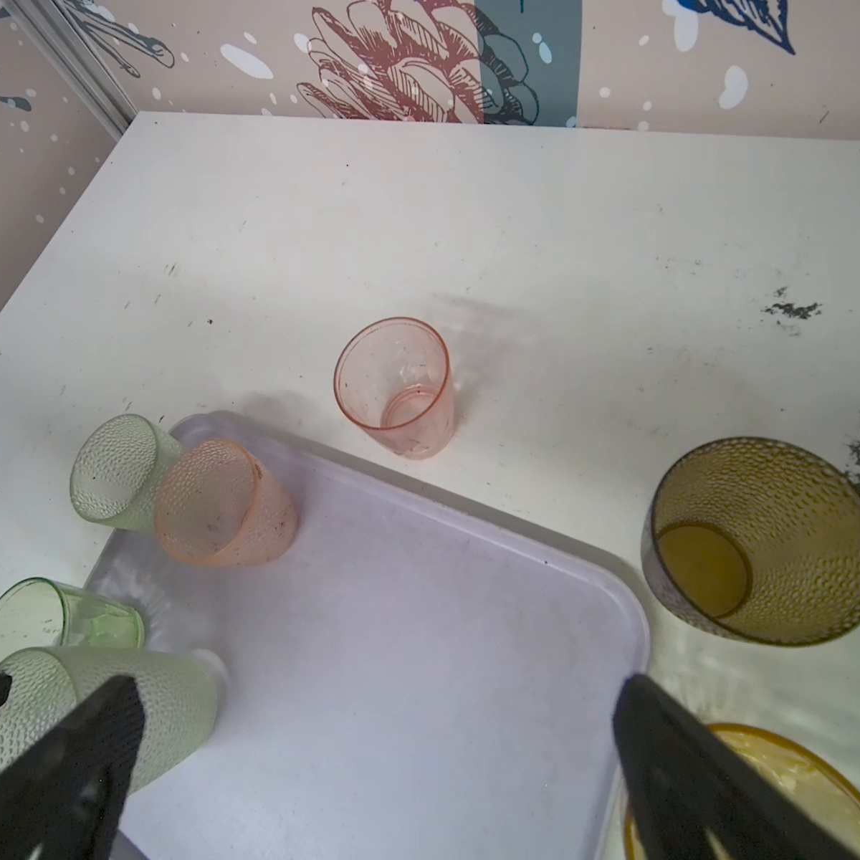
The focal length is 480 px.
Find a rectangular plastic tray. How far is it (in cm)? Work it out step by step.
Position in the image: (431, 652)
Edge pixels: (149, 636), (648, 636)
Size in pixels = 648 - 149 = 499 px
Real size: about 33.6 cm
Distance from the camera = focal length * real size / size in pixels = 480 * 33.6 / 499 = 32.3 cm
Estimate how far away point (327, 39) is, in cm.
48.1
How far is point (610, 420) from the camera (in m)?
0.320
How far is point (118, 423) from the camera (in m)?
0.352
